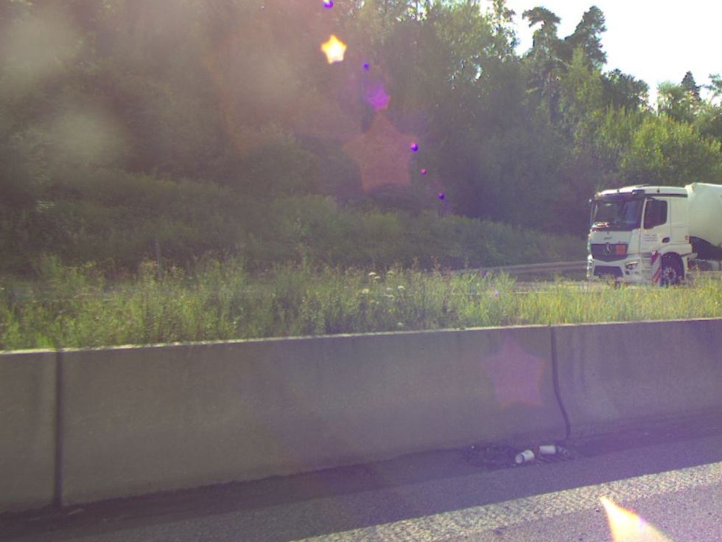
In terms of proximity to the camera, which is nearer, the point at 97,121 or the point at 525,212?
the point at 97,121

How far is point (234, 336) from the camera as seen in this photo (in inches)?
193

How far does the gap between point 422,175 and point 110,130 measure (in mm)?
16921

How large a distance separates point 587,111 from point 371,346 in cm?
5562

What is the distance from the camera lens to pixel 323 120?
1661 inches

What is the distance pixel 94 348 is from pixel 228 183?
2822cm

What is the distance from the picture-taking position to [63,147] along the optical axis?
112 ft

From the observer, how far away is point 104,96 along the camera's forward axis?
35.1 m

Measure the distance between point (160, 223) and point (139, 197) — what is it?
3140 mm

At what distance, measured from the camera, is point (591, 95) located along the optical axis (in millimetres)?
53444

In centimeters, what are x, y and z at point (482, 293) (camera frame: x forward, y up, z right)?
(609, -18, 104)

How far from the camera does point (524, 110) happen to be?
51.7m

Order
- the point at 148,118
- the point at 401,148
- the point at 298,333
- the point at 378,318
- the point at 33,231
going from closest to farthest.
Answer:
the point at 298,333 → the point at 378,318 → the point at 33,231 → the point at 148,118 → the point at 401,148

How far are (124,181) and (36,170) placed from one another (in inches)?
115

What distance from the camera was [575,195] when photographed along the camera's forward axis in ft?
151

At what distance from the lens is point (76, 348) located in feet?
14.9

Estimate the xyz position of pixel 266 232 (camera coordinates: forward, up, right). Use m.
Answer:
(29.24, 1.45, -3.58)

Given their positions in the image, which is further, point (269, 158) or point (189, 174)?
point (189, 174)

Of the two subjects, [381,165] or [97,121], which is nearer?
[97,121]

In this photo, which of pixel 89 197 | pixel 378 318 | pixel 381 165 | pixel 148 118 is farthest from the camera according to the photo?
pixel 381 165

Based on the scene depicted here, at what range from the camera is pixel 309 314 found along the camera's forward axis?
17.2ft

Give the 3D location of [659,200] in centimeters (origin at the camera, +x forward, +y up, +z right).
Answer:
(2304, 227, 998)

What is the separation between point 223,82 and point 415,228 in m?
22.0
